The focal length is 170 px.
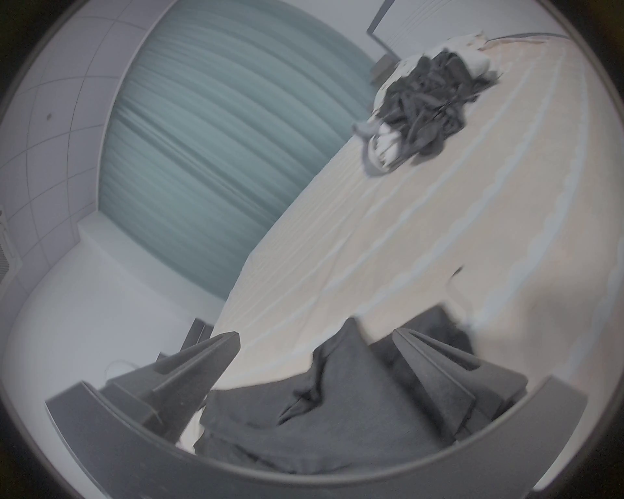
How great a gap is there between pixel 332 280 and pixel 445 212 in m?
0.157

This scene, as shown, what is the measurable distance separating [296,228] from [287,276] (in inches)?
6.26

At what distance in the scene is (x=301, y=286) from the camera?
27.9 cm

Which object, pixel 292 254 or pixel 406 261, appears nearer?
pixel 406 261

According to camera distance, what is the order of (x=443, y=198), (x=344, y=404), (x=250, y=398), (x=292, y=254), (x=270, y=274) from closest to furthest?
(x=344, y=404) < (x=443, y=198) < (x=250, y=398) < (x=292, y=254) < (x=270, y=274)

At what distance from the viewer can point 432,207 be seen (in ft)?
0.506

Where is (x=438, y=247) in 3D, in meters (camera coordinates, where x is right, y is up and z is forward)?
(0.116, 0.002, 0.132)

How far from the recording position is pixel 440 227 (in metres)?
0.138

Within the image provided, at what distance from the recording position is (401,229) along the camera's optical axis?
0.579ft

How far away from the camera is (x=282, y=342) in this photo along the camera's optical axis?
240mm

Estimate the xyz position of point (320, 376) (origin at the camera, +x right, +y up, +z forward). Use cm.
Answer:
(0.9, -13.5, 15.5)

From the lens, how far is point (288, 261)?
0.378 m

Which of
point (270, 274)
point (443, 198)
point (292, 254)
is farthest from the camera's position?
point (270, 274)

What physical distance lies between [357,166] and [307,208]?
180 mm

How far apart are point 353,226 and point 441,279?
153 mm

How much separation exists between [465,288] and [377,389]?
0.104 m

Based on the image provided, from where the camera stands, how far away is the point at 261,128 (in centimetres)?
96.2

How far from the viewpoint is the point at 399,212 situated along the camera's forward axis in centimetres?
19.0

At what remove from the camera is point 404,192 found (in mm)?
196

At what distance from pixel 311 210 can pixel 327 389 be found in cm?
38.6

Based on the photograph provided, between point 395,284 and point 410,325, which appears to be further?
point 395,284

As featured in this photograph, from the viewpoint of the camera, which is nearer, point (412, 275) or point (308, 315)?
point (412, 275)

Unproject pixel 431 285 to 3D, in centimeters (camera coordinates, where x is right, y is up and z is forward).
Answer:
(10.0, -3.0, 12.1)
